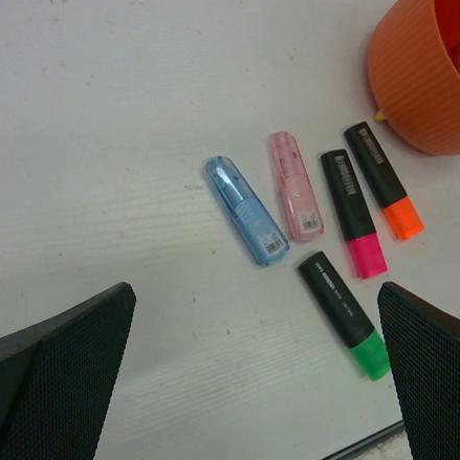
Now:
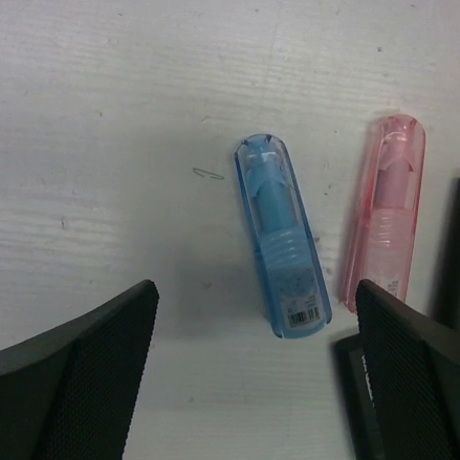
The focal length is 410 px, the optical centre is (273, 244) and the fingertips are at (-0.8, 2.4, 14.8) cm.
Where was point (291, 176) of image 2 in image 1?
[238, 172]
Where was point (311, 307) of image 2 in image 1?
[276, 239]
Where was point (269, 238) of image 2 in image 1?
[239, 207]
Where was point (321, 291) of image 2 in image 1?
[277, 229]
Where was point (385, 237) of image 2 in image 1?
[297, 191]
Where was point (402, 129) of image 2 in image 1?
[282, 137]
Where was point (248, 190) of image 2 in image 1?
[219, 185]
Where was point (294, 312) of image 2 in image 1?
[268, 244]
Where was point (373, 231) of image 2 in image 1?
[290, 190]
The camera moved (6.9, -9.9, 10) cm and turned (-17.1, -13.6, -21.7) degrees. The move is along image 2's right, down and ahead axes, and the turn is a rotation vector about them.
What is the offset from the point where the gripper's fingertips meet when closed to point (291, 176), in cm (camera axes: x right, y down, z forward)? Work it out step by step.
In image 1: (238, 172)
Lens distortion: small
Without the rotation = (238, 172) rotated by (17.1, 13.6, 21.7) degrees = (394, 45)
Shift in y = 45 − 176 = -131 px
Pixels from centre = 45 − 244 = -199 px
Depth = (focal length × move down − pixels from centre × move ahead) / shift = (410 × (-9.9) − (-199) × 10) / (-131) = (-4059 − (-1990)) / (-131) = -2069 / (-131) = 15.8 cm
Right of the camera = (x − centre x) × depth / focal length = (291 − 273) × 15.8 / 410 = 0.7 cm
Down from the camera = (y − centre y) × depth / focal length = (176 − 244) × 15.8 / 410 = -2.6 cm
Offset = (right, down, depth) − fingertips = (0.7, -2.6, 15.8) − (-0.8, 2.4, 14.8) = (1.5, -5.0, 1.0) cm
Would closing now pinch that exact spot? no
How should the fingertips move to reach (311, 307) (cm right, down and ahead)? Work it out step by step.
In image 1: (276, 239)
Lens distortion: small
Without the rotation = (276, 239) rotated by (17.1, 13.6, 21.7) degrees = (403, 134)
Shift in y = 134 − 307 = -173 px
Pixels from centre = 134 − 244 = -110 px
Depth = (focal length × move down − pixels from centre × move ahead) / shift = (410 × (-9.9) − (-110) × 10) / (-173) = (-4059 − (-1100)) / (-173) = -2959 / (-173) = 17.1 cm
Right of the camera = (x − centre x) × depth / focal length = (311 − 273) × 17.1 / 410 = 1.6 cm
Down from the camera = (y − centre y) × depth / focal length = (307 − 244) × 17.1 / 410 = 2.6 cm
Offset = (right, down, depth) − fingertips = (1.6, 2.6, 17.1) − (-0.8, 2.4, 14.8) = (2.4, 0.2, 2.3) cm
Would closing now pinch that exact spot? maybe
